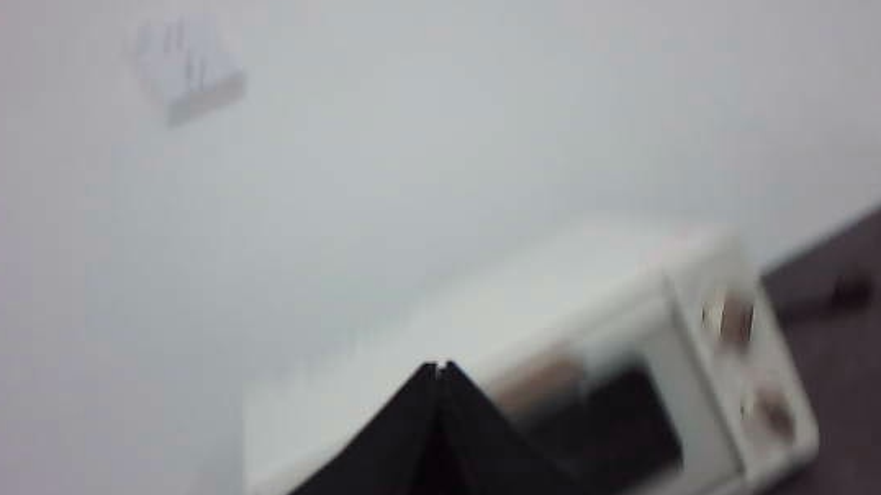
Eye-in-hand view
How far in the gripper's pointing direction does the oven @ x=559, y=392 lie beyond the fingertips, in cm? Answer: About 29 cm
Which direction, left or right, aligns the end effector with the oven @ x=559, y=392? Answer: Right
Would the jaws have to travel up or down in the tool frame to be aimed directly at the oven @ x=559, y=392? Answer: Down
